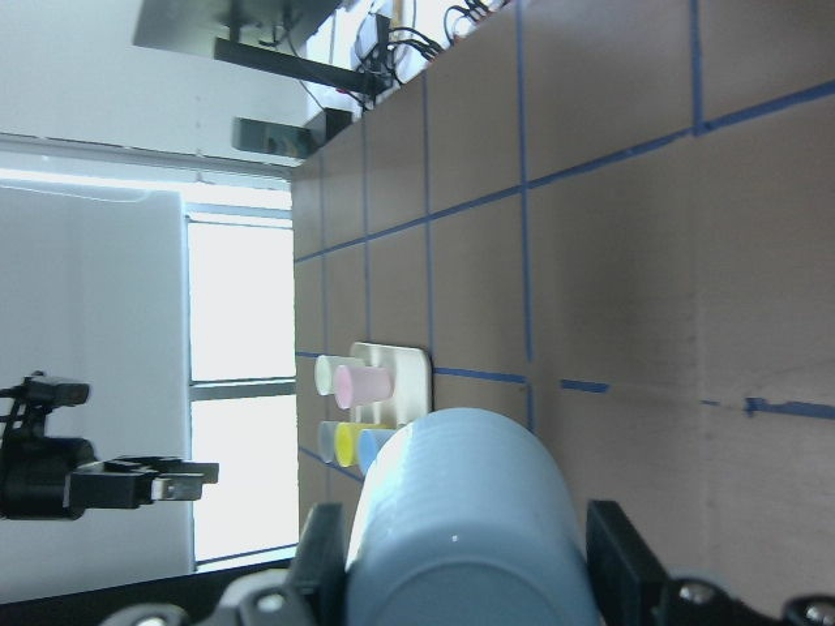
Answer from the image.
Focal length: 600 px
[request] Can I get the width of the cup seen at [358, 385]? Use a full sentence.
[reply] For the cup seen at [358, 385], the width is 6.5 cm.
